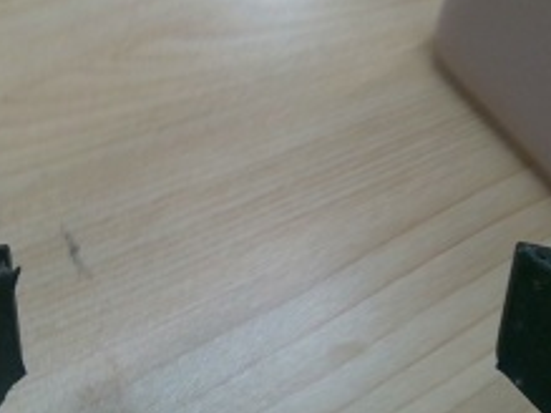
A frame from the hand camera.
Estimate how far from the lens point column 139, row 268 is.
Roughly 146 mm.

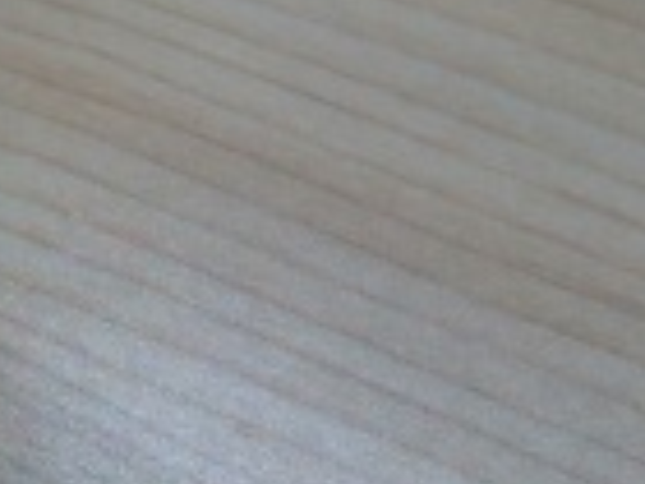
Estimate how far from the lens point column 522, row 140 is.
Roughly 123 mm.

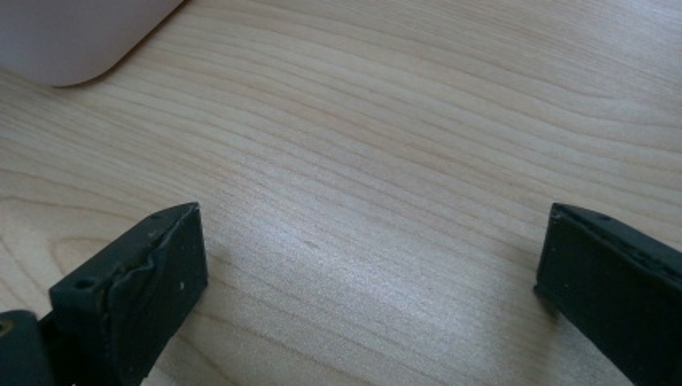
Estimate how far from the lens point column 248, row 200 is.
Roughly 110 mm.

